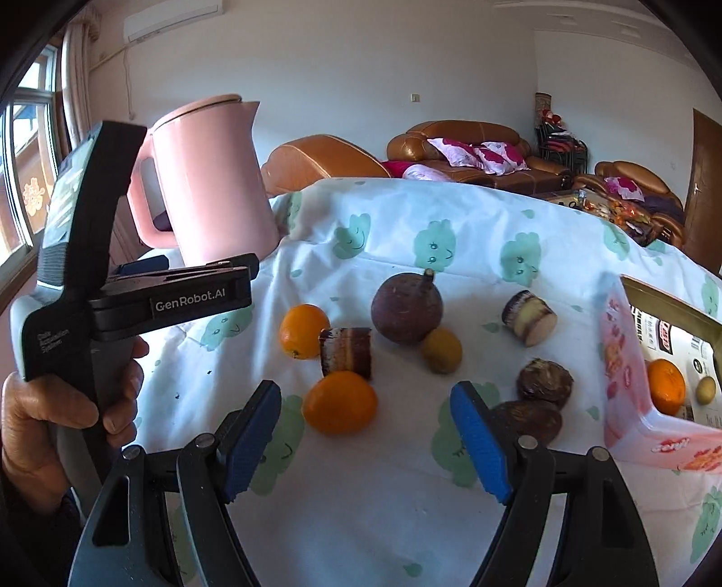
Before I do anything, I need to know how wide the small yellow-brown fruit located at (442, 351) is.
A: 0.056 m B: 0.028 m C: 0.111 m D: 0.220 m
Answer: B
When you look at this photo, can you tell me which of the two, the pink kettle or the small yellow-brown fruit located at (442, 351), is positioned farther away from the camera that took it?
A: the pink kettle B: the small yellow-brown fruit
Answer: A
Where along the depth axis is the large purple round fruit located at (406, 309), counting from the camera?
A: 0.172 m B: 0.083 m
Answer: A
